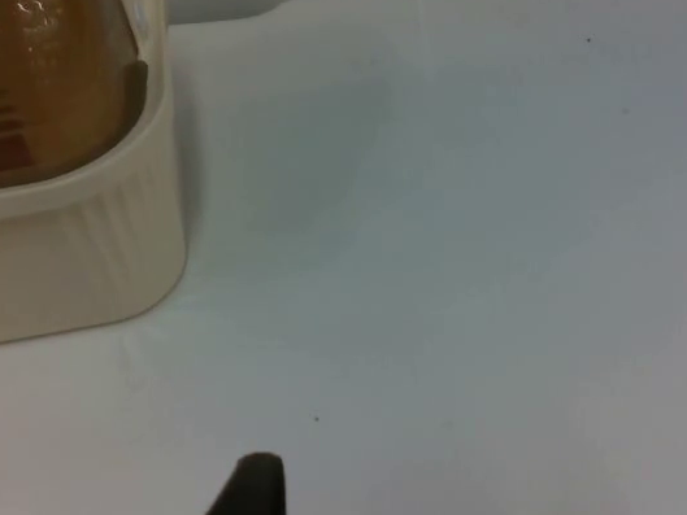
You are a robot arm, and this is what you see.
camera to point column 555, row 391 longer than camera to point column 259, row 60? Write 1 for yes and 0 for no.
0

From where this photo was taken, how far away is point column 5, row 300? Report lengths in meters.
0.452 m.

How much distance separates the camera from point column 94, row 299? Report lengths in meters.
0.470 m.

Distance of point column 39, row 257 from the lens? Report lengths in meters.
0.427 m.

